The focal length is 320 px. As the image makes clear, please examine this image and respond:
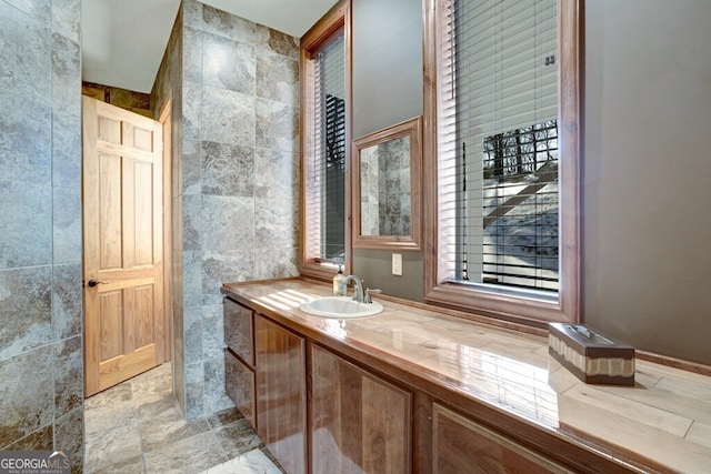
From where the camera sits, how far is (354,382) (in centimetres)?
112

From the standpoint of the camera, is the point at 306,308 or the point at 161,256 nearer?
the point at 306,308

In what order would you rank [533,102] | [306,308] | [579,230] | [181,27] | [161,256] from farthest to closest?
[161,256] → [181,27] → [306,308] → [533,102] → [579,230]

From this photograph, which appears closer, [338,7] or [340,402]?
[340,402]

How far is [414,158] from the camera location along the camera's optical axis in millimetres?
1634

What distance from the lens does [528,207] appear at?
52.5 inches

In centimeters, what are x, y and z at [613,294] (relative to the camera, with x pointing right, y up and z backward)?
(82, -18, -101)

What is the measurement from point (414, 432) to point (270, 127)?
7.68ft

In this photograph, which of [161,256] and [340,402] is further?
[161,256]

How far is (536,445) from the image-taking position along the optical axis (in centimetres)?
66

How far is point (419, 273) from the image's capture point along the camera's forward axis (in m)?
1.64

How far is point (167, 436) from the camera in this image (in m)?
2.08

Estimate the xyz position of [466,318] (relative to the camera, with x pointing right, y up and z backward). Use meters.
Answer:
(0.49, -0.36, -1.41)

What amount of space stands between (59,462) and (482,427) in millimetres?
1898

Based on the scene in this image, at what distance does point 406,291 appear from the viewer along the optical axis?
1.72 m

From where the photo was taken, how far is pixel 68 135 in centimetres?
157

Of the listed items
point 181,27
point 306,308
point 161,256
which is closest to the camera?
point 306,308

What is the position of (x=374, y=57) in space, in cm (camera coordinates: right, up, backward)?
(12, 108, -192)

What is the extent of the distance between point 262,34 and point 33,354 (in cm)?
248

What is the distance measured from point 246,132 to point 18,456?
2.12 meters

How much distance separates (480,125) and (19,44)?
81.2 inches

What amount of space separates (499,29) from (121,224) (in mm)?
3180

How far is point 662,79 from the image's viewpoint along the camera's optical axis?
35.9 inches
